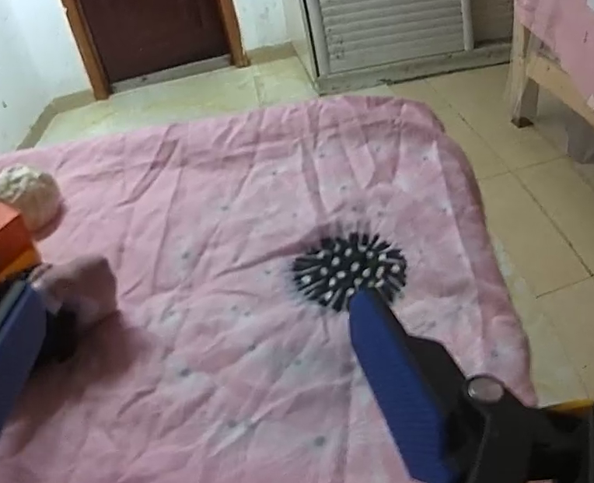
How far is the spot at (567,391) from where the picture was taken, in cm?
About 90.0 centimeters.
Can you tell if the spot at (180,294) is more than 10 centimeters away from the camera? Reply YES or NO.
YES.
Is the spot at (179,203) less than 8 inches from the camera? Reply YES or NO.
NO.
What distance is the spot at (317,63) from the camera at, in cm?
About 200.3 centimeters.
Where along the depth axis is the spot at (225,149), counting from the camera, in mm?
About 304 millimeters.
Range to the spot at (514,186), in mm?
About 1428 millimeters.
